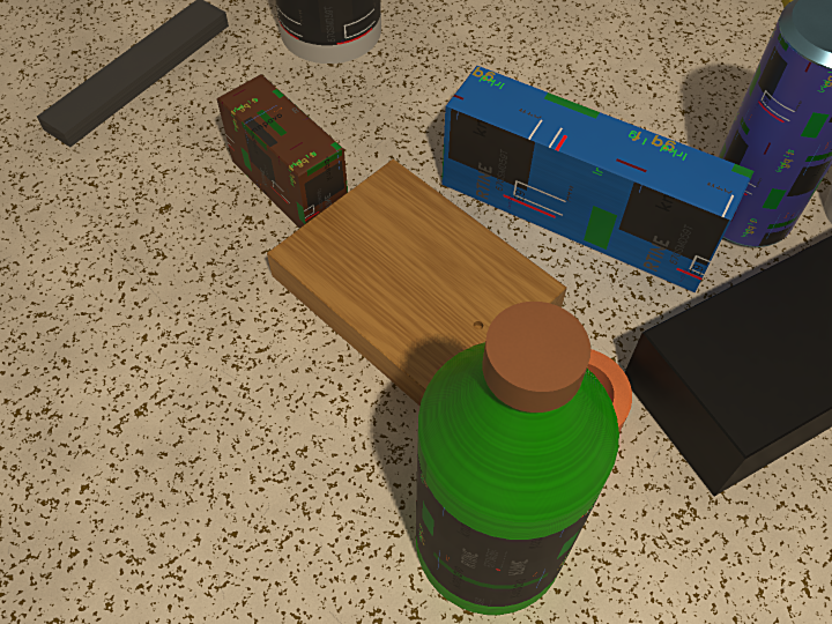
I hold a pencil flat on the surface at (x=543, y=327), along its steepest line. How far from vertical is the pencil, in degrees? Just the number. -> 90
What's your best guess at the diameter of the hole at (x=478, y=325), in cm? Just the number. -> 0.5
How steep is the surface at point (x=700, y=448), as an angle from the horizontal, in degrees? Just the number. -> 90
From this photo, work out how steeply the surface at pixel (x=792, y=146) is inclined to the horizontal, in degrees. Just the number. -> 90
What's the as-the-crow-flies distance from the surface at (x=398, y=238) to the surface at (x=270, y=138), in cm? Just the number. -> 8.6
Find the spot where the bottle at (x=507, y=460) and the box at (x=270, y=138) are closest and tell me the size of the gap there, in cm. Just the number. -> 16.3
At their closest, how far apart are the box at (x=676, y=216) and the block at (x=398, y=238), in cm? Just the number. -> 1.9
